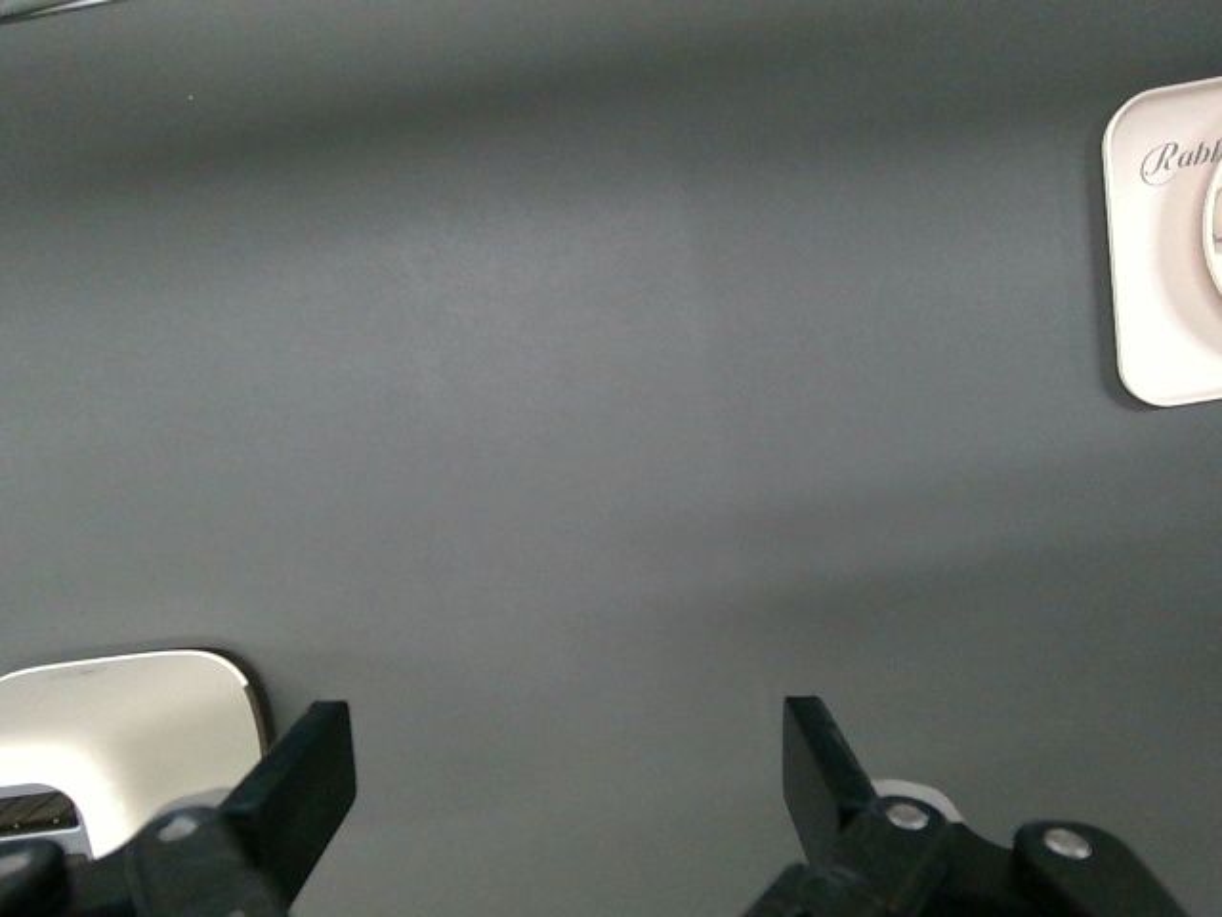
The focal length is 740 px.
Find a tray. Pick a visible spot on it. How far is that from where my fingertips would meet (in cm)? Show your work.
Where the fingertips would meet: at (570, 746), depth ~ 16.4 cm
Tray: at (1165, 308), depth ~ 53.6 cm
Forward = object depth - fingertip depth = 53.6 - 16.4 = 37.2 cm
Right of the fingertips ~ 41.2 cm
Down from the fingertips ~ -17.8 cm
Total distance = sqrt(forward**2 + right**2 + down**2) = sqrt(37.2**2 + 41.2**2 + (-17.8)**2) = 58.3 cm
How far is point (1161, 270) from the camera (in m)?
0.53
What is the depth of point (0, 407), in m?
0.58
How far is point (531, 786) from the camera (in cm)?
60.7
